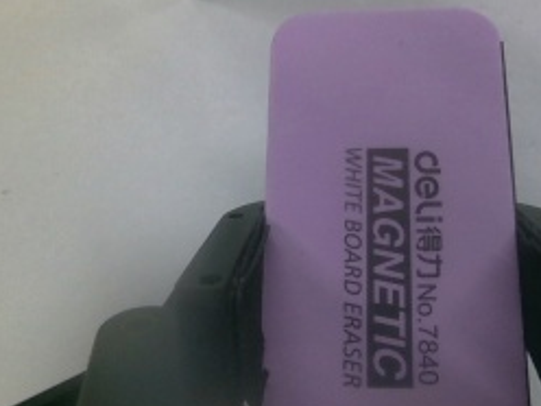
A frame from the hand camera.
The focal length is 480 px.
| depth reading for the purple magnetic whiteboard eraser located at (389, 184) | 8.7 cm |
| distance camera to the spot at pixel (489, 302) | 7.9 cm |
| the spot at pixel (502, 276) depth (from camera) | 7.9 cm |
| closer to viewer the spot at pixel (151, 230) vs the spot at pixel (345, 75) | the spot at pixel (345, 75) |
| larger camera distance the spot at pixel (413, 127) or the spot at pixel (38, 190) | the spot at pixel (38, 190) |
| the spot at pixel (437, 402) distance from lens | 7.8 cm |
